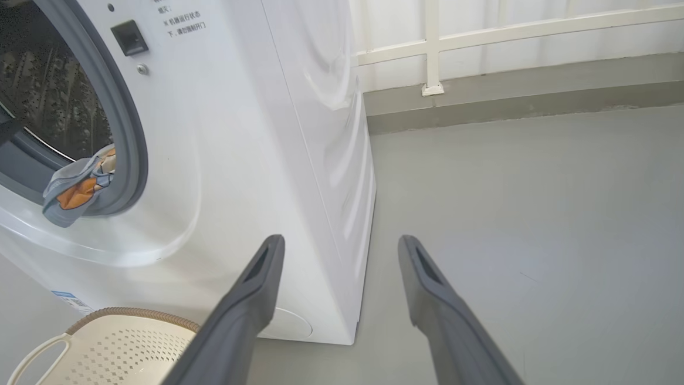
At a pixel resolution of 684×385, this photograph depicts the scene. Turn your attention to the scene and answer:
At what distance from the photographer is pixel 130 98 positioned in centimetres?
23.6

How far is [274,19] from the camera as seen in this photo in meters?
0.217

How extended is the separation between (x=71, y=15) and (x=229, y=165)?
15.8 centimetres

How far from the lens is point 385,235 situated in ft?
1.977

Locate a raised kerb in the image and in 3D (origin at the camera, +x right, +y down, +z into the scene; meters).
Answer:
[543,97], at (0.558, -0.264, 0.804)

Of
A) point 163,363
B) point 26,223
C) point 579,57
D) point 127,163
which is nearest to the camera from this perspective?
point 127,163

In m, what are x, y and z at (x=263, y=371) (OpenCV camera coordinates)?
(-0.123, 0.280, 0.438)

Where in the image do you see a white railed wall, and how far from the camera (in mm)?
(484, 33), 836 mm

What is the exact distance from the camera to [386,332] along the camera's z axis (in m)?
0.444

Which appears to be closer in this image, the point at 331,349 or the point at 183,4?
the point at 183,4

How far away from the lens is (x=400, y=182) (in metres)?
0.729

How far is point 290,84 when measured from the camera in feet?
0.792

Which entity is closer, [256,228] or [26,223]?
[256,228]

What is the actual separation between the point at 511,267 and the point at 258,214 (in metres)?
0.435

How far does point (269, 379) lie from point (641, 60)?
4.199 feet

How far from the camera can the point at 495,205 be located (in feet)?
1.977

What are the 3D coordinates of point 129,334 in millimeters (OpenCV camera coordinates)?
(-354, 237, 450)

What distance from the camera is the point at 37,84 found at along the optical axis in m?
0.436

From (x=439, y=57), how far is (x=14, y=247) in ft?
3.730
